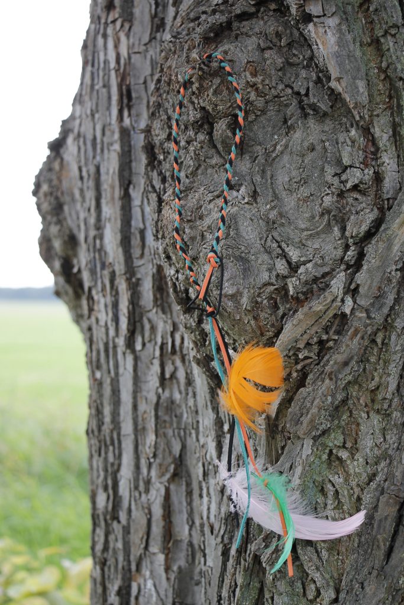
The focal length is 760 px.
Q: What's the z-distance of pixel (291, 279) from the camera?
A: Roughly 16.0 in.
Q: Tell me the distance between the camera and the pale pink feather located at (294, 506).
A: Around 16.5 in.
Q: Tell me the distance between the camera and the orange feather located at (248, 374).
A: 16.2 in or so.
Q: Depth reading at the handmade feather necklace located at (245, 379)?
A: Approximately 16.8 in.
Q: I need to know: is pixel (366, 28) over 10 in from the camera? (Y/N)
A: Y
